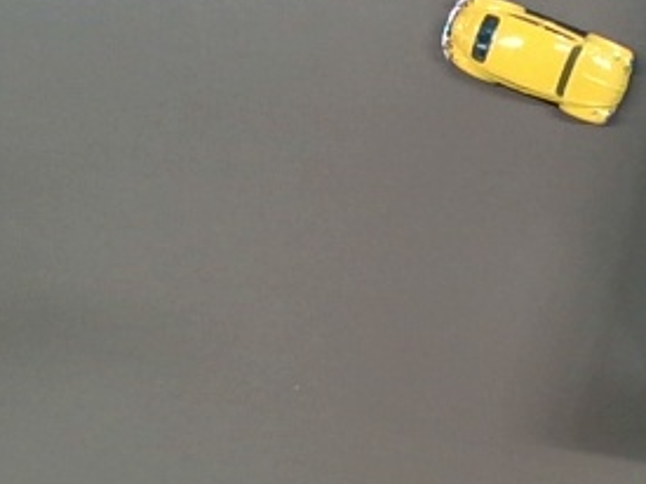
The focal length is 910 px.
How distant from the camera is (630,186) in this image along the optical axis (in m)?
0.535

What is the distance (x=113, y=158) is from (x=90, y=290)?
0.291 feet

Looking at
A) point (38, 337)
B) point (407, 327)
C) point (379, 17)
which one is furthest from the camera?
point (38, 337)

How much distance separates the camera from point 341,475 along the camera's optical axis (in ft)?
2.031

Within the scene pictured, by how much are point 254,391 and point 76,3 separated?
0.263 meters

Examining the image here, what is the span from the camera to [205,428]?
0.630m

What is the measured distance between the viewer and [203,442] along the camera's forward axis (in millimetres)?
632

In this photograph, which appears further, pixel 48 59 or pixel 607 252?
pixel 48 59

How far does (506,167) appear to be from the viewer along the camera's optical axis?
54.8 centimetres

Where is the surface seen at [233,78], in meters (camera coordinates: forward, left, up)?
(0.568, 0.051, 0.098)

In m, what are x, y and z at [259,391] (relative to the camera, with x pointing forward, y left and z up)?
(0.615, 0.040, -0.099)

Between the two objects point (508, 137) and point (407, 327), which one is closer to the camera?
point (508, 137)

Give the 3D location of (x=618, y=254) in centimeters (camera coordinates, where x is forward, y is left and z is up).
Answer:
(54.6, -18.4, -0.8)

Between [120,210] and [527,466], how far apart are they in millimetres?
311

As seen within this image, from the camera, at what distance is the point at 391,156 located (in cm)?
56.1

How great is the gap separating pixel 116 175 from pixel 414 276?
0.196 metres

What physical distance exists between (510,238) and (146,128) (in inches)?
9.20

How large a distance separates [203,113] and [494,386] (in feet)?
0.822

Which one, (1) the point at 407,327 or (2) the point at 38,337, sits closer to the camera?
(1) the point at 407,327

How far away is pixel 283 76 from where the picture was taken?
56.2cm

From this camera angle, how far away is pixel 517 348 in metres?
0.574

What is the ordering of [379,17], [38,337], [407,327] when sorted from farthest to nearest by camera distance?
[38,337] → [407,327] → [379,17]

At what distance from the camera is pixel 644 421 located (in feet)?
1.863
